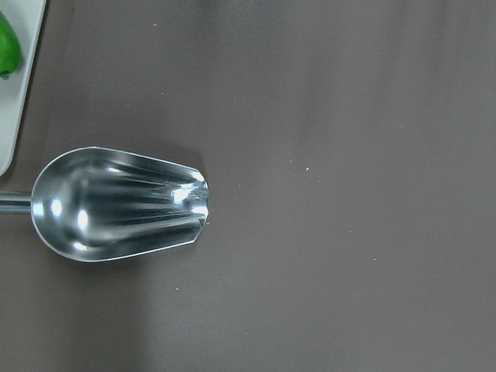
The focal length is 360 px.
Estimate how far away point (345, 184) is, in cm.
37.1
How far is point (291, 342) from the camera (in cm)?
37.2
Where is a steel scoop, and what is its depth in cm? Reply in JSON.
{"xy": [102, 204], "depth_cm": 32.3}
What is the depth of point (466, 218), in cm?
38.9
